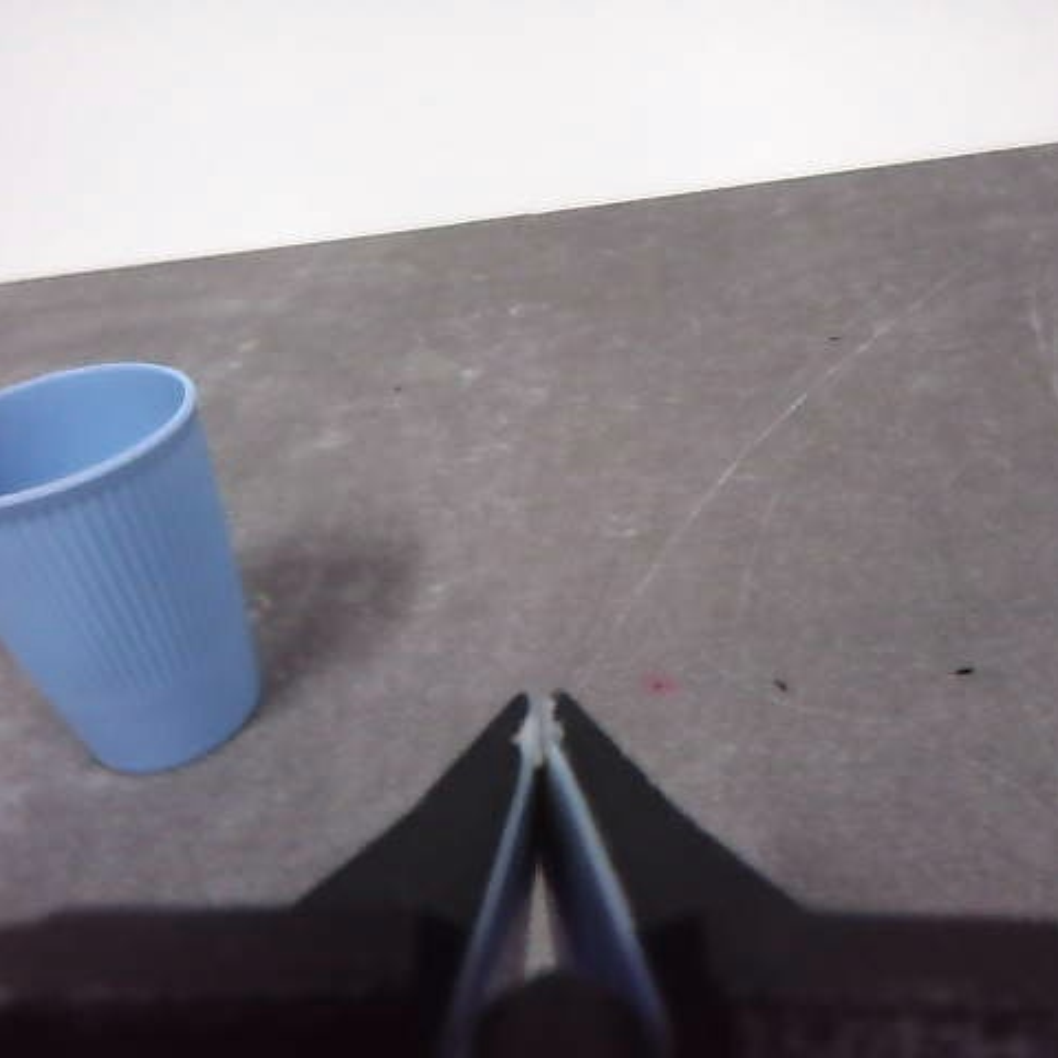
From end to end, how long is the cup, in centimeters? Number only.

12.4

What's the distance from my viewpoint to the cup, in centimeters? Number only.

24.6

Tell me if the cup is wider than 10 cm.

No

